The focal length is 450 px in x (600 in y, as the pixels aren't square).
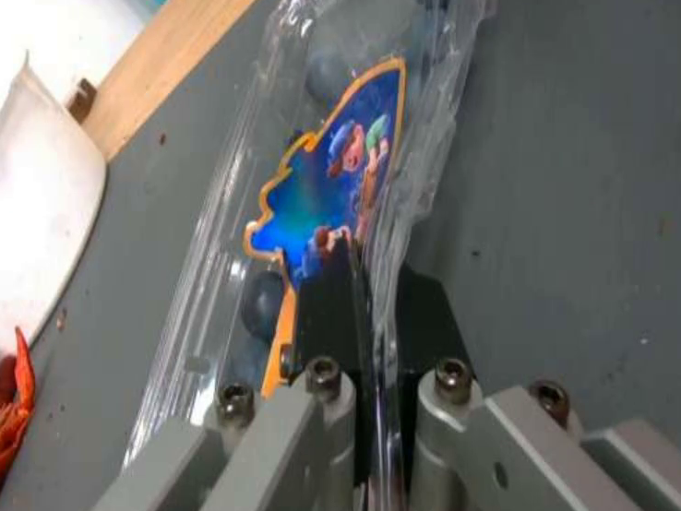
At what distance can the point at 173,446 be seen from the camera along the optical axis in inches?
3.00

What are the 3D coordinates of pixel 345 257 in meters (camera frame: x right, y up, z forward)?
(0.001, -0.001, 0.127)

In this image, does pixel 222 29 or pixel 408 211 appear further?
pixel 222 29

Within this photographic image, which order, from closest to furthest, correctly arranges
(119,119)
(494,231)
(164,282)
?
1. (494,231)
2. (164,282)
3. (119,119)

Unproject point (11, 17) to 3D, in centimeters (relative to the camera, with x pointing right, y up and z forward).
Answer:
(-38.9, 21.1, 50.5)

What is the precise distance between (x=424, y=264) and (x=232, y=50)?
0.780ft

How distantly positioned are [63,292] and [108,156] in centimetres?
12.1

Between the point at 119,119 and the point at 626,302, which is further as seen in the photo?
the point at 119,119

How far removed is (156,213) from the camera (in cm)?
28.7

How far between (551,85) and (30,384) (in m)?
0.317

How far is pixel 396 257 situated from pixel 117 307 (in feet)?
0.684

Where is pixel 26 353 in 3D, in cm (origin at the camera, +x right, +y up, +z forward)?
(-20.4, -4.8, 28.0)

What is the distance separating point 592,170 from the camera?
11.9 centimetres

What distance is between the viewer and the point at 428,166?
0.483 ft

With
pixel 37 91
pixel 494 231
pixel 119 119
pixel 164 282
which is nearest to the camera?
pixel 494 231

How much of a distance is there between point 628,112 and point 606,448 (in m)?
0.077

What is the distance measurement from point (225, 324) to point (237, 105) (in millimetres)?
124

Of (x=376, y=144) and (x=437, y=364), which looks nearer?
(x=437, y=364)

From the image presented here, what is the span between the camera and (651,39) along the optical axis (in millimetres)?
124

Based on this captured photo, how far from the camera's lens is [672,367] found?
0.302 feet

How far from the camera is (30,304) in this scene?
316mm

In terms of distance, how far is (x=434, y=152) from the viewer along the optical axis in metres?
0.149

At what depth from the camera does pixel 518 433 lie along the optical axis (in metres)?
0.071
